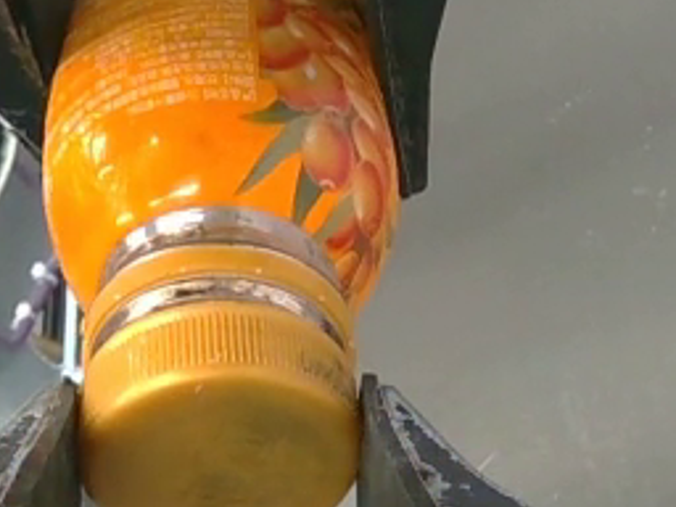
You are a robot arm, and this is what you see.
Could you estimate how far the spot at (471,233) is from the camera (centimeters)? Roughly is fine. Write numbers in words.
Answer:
fifty-two centimetres
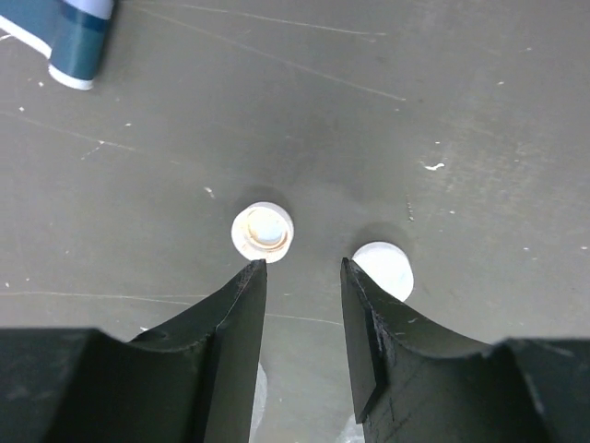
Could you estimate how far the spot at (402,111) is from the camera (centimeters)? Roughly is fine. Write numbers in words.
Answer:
sixteen centimetres
